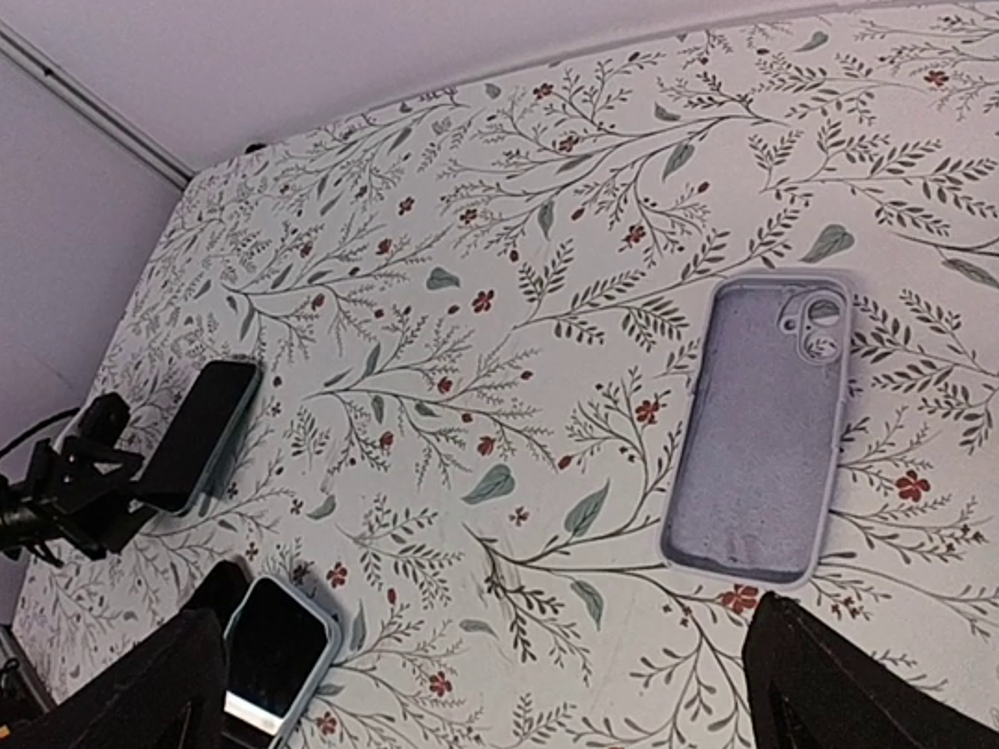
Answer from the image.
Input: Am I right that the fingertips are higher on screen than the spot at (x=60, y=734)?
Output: Yes.
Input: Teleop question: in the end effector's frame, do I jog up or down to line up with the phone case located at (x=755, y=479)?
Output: Down.
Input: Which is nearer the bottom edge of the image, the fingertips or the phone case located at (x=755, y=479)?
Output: The fingertips.
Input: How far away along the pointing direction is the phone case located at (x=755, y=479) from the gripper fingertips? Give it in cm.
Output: Around 14.6 cm.
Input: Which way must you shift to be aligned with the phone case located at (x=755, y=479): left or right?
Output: Right.
